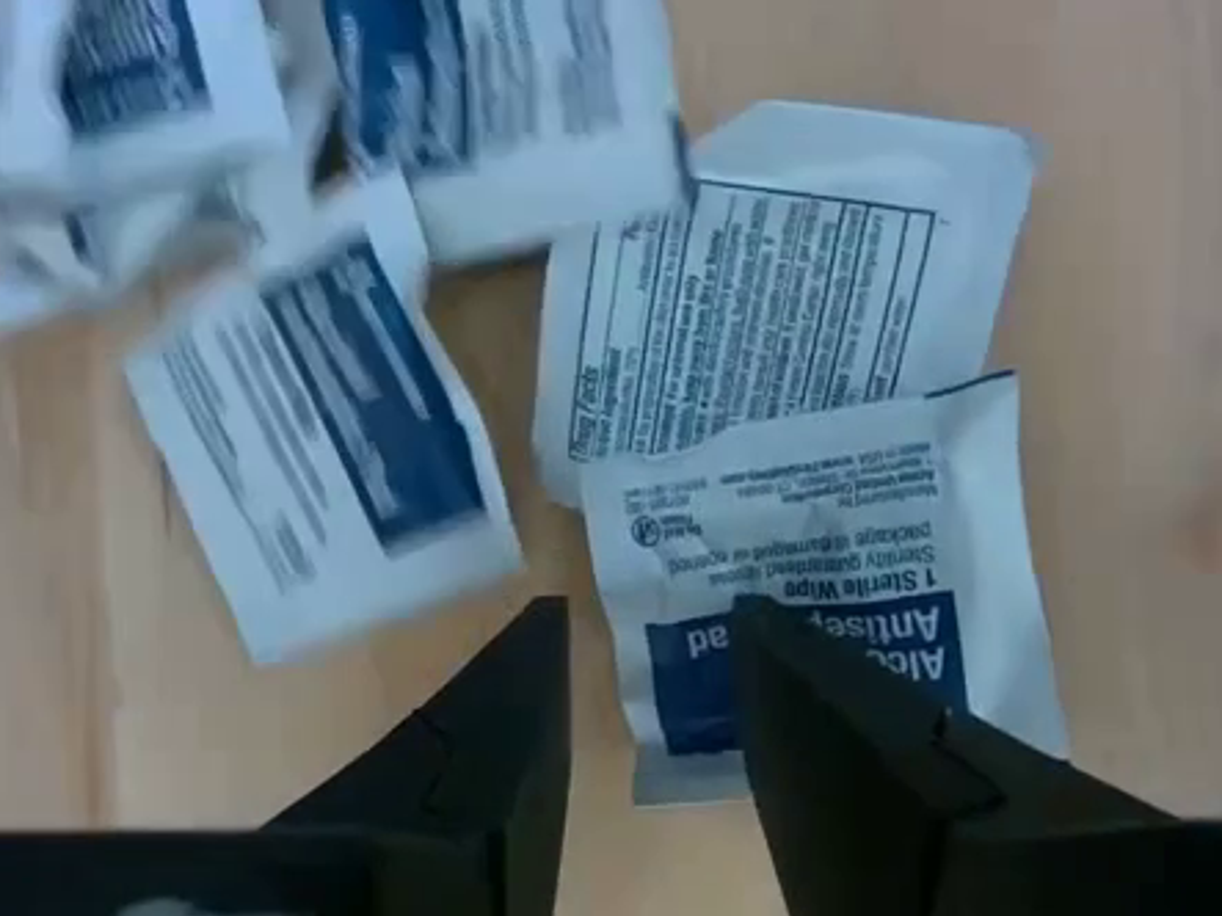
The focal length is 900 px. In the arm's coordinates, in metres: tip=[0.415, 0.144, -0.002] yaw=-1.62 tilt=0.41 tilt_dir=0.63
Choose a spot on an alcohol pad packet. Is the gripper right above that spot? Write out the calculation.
Alcohol pad packet: at (318, 429)
Going straight down, the gripper lands at: (671, 645)
Gap right in the image ≈ -0.046 m
Gap up in the image ≈ 0.026 m
Image right, in the arm's axes = (cos(yaw), sin(yaw)) = (cos(-1.62), sin(-1.62)) = (-0.049, -0.999)
Image up, in the arm's axes = (-sin(yaw), cos(yaw)) = (0.999, -0.049)
Move = gap right × image right + gap up × image up = -0.046 × (-0.049, -0.999) + 0.026 × (0.999, -0.049) = (0.028, 0.045) m
New position = tip + move = (0.415, 0.144) + (0.028, 0.045) = (0.443, 0.189) m
Distance to move = √(0.028² + 0.045²) = 0.053 m
Lined up (within 0.02 m)? 0.053 ≥ 0.02, so no
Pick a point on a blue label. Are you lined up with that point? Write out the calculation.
Blue label: at (133, 67)
Going straight down, the gripper lands at: (671, 645)
Gap right in the image ≈ -0.067 m
Gap up in the image ≈ 0.071 m
Image right, in the arm's axes = (cos(yaw), sin(yaw)) = (cos(-1.62), sin(-1.62)) = (-0.049, -0.999)
Image up, in the arm's axes = (-sin(yaw), cos(yaw)) = (0.999, -0.049)
Move = gap right × image right + gap up × image up = -0.067 × (-0.049, -0.999) + 0.071 × (0.999, -0.049) = (0.074, 0.063) m
New position = tip + move = (0.415, 0.144) + (0.074, 0.063) = (0.489, 0.207) m
Distance to move = √(0.074² + 0.063²) = 0.097 m
Lined up (within 0.02 m)? 0.097 ≥ 0.02, so no
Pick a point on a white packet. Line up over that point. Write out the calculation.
White packet: at (845, 511)
Going straight down, the gripper lands at: (671, 645)
Gap right in the image ≈ 0.019 m
Gap up in the image ≈ 0.016 m
Image right, in the arm's axes = (cos(yaw), sin(yaw)) = (cos(-1.62), sin(-1.62)) = (-0.049, -0.999)
Image up, in the arm's axes = (-sin(yaw), cos(yaw)) = (0.999, -0.049)
Move = gap right × image right + gap up × image up = 0.019 × (-0.049, -0.999) + 0.016 × (0.999, -0.049) = (0.015, -0.020) m
New position = tip + move = (0.415, 0.144) + (0.015, -0.020) = (0.430, 0.124) m
Distance to move = √(0.015² + (-0.020)²) = 0.025 m
Lined up before the move (within 0.02 m)? 0.025 ≥ 0.02, so no
